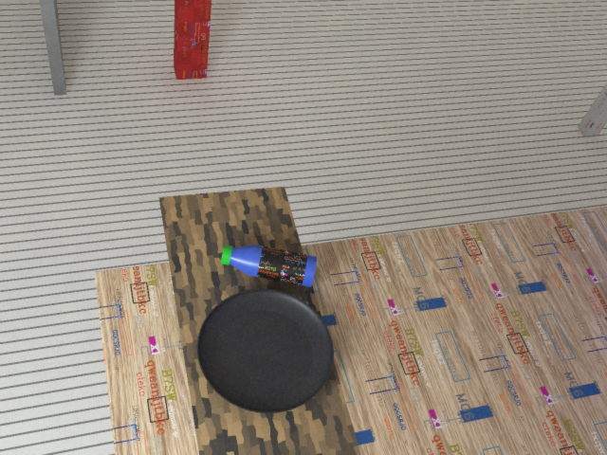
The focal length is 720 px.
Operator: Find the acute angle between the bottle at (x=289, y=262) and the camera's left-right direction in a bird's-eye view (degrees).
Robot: 7 degrees
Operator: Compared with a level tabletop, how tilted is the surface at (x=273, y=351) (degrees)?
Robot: 0 degrees
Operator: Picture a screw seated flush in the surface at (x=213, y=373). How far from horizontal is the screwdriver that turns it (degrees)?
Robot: 66 degrees
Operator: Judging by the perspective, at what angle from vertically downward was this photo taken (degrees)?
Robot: 38 degrees
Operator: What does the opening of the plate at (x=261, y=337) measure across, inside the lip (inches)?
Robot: 8 inches
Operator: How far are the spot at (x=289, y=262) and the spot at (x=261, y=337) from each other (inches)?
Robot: 5 inches
